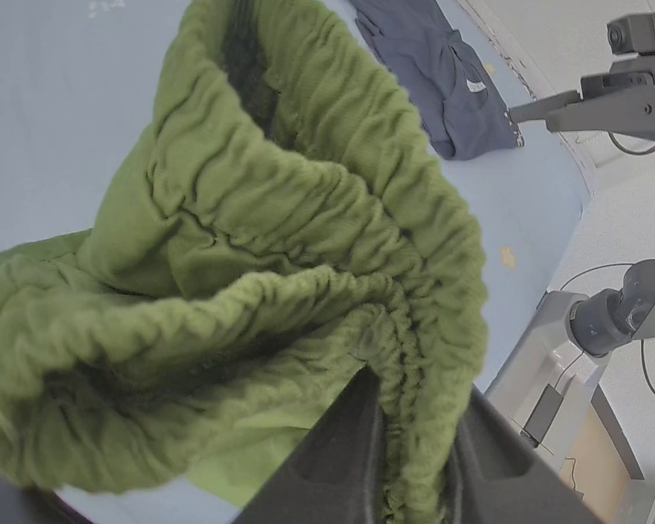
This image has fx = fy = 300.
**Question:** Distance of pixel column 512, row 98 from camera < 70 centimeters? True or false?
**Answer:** true

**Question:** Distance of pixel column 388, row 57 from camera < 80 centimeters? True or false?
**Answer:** true

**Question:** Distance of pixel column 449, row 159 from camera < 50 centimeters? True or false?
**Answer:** true

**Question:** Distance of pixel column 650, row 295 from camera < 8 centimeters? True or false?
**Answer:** false

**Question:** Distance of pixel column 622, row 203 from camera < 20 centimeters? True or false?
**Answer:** false

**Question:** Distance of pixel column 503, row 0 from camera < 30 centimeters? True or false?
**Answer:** false

